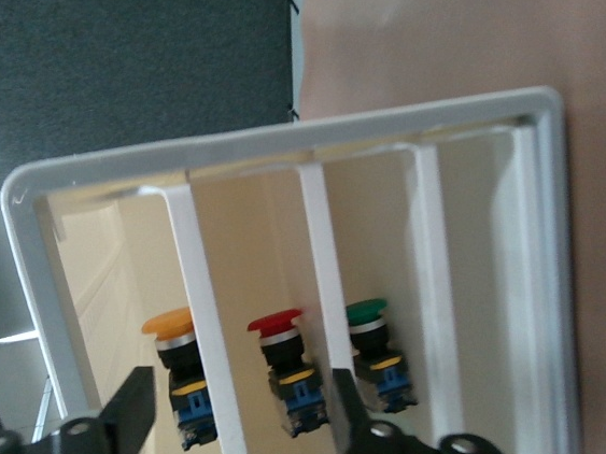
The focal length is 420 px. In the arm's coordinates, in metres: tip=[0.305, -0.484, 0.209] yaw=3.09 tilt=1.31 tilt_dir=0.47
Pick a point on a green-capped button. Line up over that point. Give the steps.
Green-capped button: pixel (376, 351)
Where the gripper would land: right of the picture
Gap right in the picture ~ -0.073 m
Gap up in the picture ~ -0.093 m
Picture right, in the arm's axes = (cos(yaw), sin(yaw)) = (cos(3.09), sin(3.09)) = (-0.999, 0.052)
Picture up, in the arm's axes = (-sin(yaw), cos(yaw)) = (-0.052, -0.999)
Move = gap right * picture right + gap up * picture up = -0.073 * (-0.999, 0.052) + (-0.093) * (-0.052, -0.999) = (0.078, 0.089) m
New position = tip + move = (0.305, -0.484) + (0.078, 0.089) = (0.383, -0.395) m
Distance to move = sqrt(0.078**2 + 0.089**2) = 0.118 m
Lined up already (within 0.02 m)? 0.118 >= 0.02, so no
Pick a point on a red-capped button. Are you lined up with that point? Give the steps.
Red-capped button: pixel (285, 367)
Where the gripper would land: right of the picture
Gap right in the picture ~ -0.073 m
Gap up in the picture ~ -0.083 m
Picture right, in the arm's axes = (cos(yaw), sin(yaw)) = (cos(3.09), sin(3.09)) = (-0.999, 0.052)
Picture up, in the arm's axes = (-sin(yaw), cos(yaw)) = (-0.052, -0.999)
Move = gap right * picture right + gap up * picture up = -0.073 * (-0.999, 0.052) + (-0.083) * (-0.052, -0.999) = (0.077, 0.079) m
New position = tip + move = (0.305, -0.484) + (0.077, 0.079) = (0.382, -0.405) m
Distance to move = sqrt(0.077**2 + 0.079**2) = 0.110 m
Lined up (within 0.02 m)? 0.110 >= 0.02, so no
